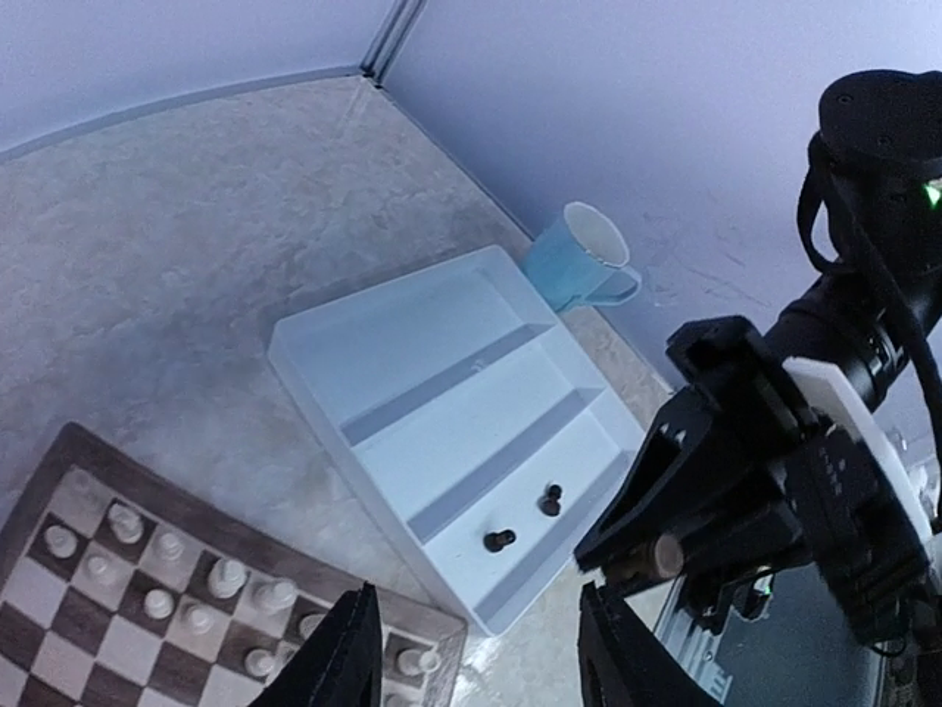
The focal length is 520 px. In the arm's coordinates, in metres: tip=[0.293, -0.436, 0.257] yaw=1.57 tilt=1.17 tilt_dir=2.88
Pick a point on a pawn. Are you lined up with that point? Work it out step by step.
Pawn: pixel (125, 522)
Going straight down, the gripper lands at: (270, 653)
Gap right in the picture ≈ -0.098 m
Gap up in the picture ≈ 0.054 m
Picture right, in the arm's axes = (cos(yaw), sin(yaw)) = (cos(1.57), sin(1.57)) = (0.001, 1.000)
Picture up, in the arm's axes = (-sin(yaw), cos(yaw)) = (-1.000, 0.001)
Move = gap right · picture right + gap up · picture up = -0.098 · (0.001, 1.000) + 0.054 · (-1.000, 0.001) = (-0.054, -0.098) m
Target = tip + move = (0.293, -0.436) + (-0.054, -0.098) = (0.239, -0.534) m
Length of the move = √((-0.054)² + (-0.098)²) = 0.112 m
Lined up (within 0.02 m)? 0.112 ≥ 0.02, so no
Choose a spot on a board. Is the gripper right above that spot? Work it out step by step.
Board: pixel (80, 641)
Going straight down, the gripper lands at: (270, 653)
Gap right in the picture ≈ -0.112 m
Gap up in the picture ≈ -0.019 m (measured in the arm's xy plane; from this camera angle, the point appears above the landing spot)
Picture right, in the arm's axes = (cos(yaw), sin(yaw)) = (cos(1.57), sin(1.57)) = (0.001, 1.000)
Picture up, in the arm's axes = (-sin(yaw), cos(yaw)) = (-1.000, 0.001)
Move = gap right · picture right + gap up · picture up = -0.112 · (0.001, 1.000) + (-0.019) · (-1.000, 0.001) = (0.019, -0.112) m
Target = tip + move = (0.293, -0.436) + (0.019, -0.112) = (0.312, -0.548) m
Length of the move = √(0.019² + (-0.112)²) = 0.114 m
Lined up (within 0.02 m)? 0.114 ≥ 0.02, so no
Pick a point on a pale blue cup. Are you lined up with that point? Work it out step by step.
Pale blue cup: pixel (577, 261)
Going straight down, the gripper lands at: (270, 653)
Gap right in the picture ≈ 0.199 m
Gap up in the picture ≈ 0.335 m
Picture right, in the arm's axes = (cos(yaw), sin(yaw)) = (cos(1.57), sin(1.57)) = (0.001, 1.000)
Picture up, in the arm's axes = (-sin(yaw), cos(yaw)) = (-1.000, 0.001)
Move = gap right · picture right + gap up · picture up = 0.199 · (0.001, 1.000) + 0.335 · (-1.000, 0.001) = (-0.335, 0.199) m
Target = tip + move = (0.293, -0.436) + (-0.335, 0.199) = (-0.042, -0.237) m
Length of the move = √((-0.335)² + 0.199²) = 0.390 m
Lined up (within 0.02 m)? 0.390 ≥ 0.02, so no
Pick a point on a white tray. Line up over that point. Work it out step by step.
White tray: pixel (452, 398)
Going straight down, the gripper lands at: (270, 653)
Gap right in the picture ≈ 0.121 m
Gap up in the picture ≈ 0.217 m
Picture right, in the arm's axes = (cos(yaw), sin(yaw)) = (cos(1.57), sin(1.57)) = (0.001, 1.000)
Picture up, in the arm's axes = (-sin(yaw), cos(yaw)) = (-1.000, 0.001)
Move = gap right · picture right + gap up · picture up = 0.121 · (0.001, 1.000) + 0.217 · (-1.000, 0.001) = (-0.217, 0.121) m
Target = tip + move = (0.293, -0.436) + (-0.217, 0.121) = (0.076, -0.315) m
Length of the move = √((-0.217)² + 0.121²) = 0.248 m
Lined up before moving (within 0.02 m)? 0.248 ≥ 0.02, so no
